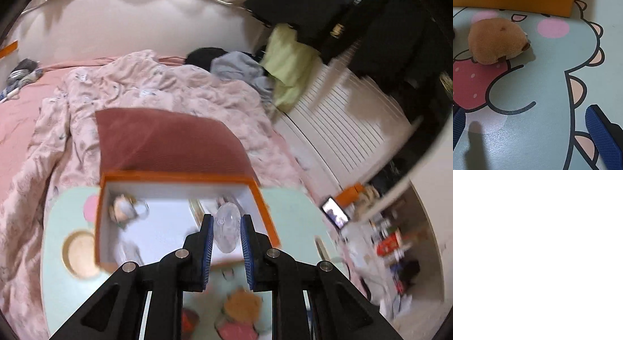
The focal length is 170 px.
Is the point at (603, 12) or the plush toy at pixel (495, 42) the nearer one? The plush toy at pixel (495, 42) is in front.
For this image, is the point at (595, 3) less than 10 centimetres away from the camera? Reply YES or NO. NO.
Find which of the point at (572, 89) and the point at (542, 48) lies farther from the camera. The point at (542, 48).
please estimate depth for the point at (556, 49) Depth: 16.2 centimetres.
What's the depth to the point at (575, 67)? I'd say 15.0 centimetres.
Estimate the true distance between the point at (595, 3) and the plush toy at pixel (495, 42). It comes to 15.3 centimetres.
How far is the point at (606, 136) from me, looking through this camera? Roughly 8.5 centimetres from the viewpoint.
